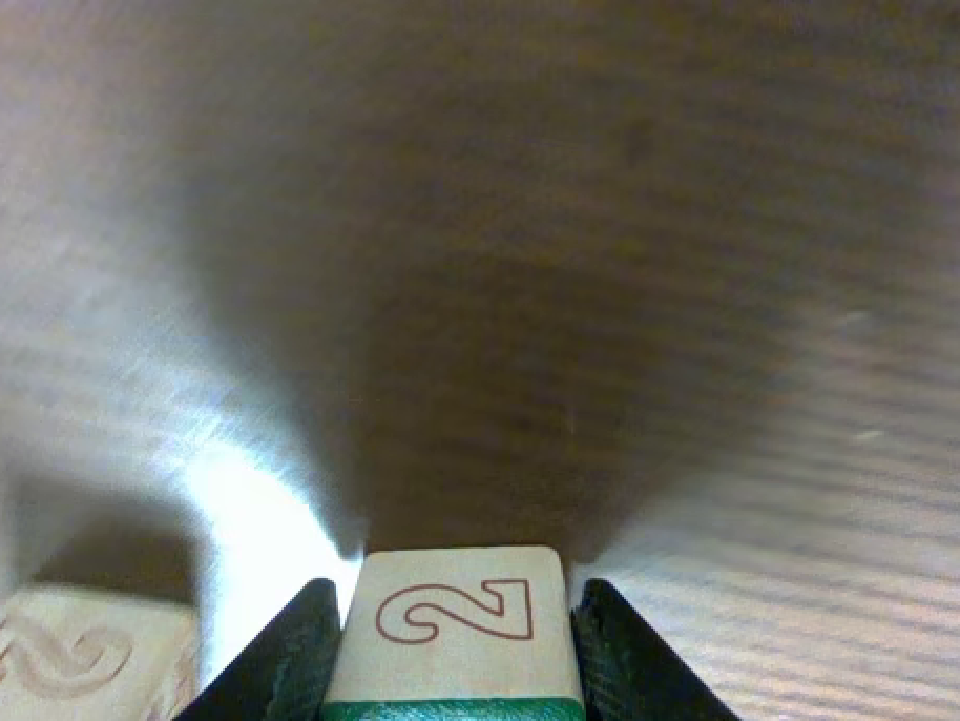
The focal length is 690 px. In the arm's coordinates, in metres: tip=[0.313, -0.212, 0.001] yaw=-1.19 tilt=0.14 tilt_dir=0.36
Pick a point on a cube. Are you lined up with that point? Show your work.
Cube: at (454, 680)
Going straight down, the gripper lands at: (442, 621)
Offset right in the picture: about 0.001 m
Offset up in the picture: about 0.006 m (as if seen from straight overhead; perspective puts the point's pixel below the landing spot)
Picture right, in the arm's axes = (cos(yaw), sin(yaw)) = (cos(-1.19), sin(-1.19)) = (0.372, -0.928)
Picture up, in the arm's axes = (-sin(yaw), cos(yaw)) = (0.928, 0.372)
Move = offset right * picture right + offset up * picture up = 0.001 * (0.372, -0.928) + 0.006 * (0.928, 0.372) = (0.006, 0.001) m
New position = tip + move = (0.313, -0.212) + (0.006, 0.001) = (0.319, -0.211) m
Distance to move = sqrt(0.006^2 + 0.001^2) = 0.006 m
Lined up (within 0.02 m)? 0.006 < 0.02, so yes
